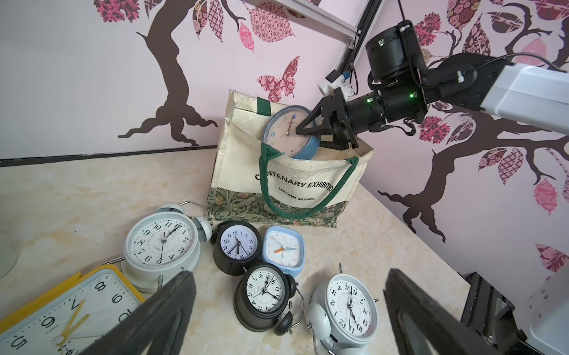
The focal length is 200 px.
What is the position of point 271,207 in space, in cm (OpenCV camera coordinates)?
(-3.0, 7.0, 39.9)

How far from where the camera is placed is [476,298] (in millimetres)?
525

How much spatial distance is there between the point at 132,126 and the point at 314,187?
48.6cm

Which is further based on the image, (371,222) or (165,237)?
(371,222)

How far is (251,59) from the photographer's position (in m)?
0.60

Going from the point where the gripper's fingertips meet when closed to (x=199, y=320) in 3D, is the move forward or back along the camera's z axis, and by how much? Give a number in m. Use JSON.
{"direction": "forward", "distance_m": 0.207}

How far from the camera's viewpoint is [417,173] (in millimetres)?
695

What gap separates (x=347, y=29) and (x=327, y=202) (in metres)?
0.60

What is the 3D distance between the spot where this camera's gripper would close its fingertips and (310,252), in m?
0.40

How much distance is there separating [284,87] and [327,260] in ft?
1.86

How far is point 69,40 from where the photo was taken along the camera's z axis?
366 millimetres

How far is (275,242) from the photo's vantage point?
16.72 inches

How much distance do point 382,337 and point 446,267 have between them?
356mm

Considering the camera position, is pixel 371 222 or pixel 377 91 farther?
pixel 371 222

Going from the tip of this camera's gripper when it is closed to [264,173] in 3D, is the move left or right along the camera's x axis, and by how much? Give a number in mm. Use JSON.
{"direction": "left", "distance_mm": 38}

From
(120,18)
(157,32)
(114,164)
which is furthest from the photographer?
(114,164)

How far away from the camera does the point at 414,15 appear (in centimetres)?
64.0

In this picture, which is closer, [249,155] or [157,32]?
[249,155]

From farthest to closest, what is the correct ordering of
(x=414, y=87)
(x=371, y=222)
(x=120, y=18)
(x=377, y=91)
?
(x=371, y=222) > (x=120, y=18) > (x=377, y=91) > (x=414, y=87)

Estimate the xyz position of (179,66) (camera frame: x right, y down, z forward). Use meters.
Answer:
(-0.269, -0.244, 0.498)

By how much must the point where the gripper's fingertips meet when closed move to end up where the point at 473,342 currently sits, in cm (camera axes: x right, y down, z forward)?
(5.0, -0.7, -4.2)

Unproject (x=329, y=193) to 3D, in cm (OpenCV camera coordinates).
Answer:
(9.2, 4.8, 42.7)

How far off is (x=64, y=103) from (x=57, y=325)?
0.39 m

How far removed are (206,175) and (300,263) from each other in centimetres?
32.3

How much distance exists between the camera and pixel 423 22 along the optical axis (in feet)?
2.04

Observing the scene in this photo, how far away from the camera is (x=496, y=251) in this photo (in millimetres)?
565

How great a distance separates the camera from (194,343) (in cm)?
28.2
